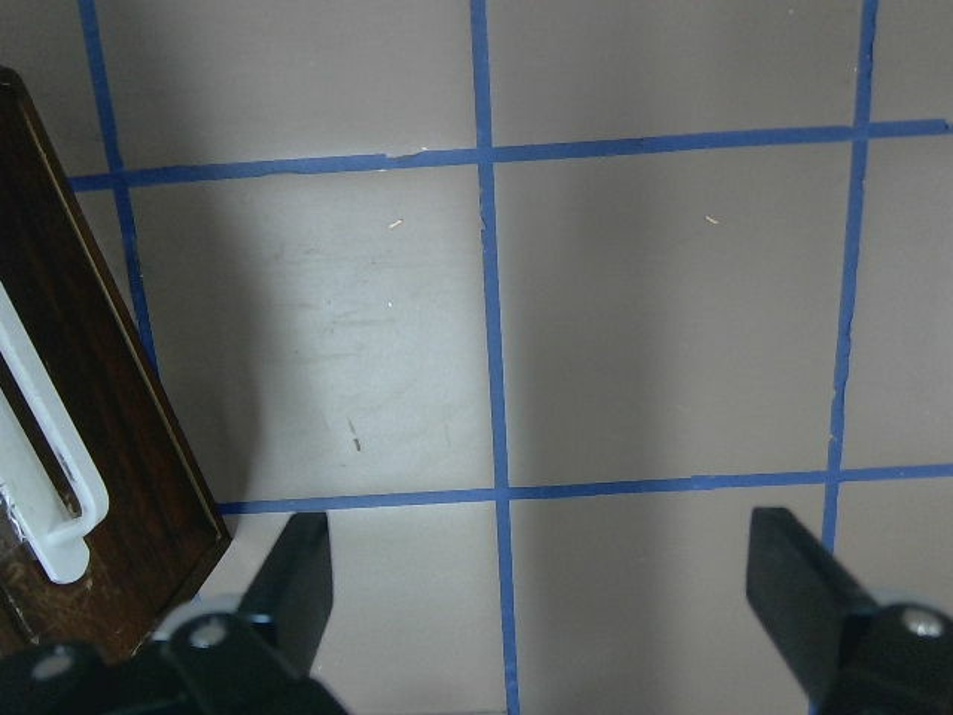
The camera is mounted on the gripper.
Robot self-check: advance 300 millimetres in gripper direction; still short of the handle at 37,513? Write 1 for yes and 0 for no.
0
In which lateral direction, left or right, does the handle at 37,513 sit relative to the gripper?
left
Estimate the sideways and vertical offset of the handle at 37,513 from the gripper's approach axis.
230 millimetres to the left, 71 millimetres down
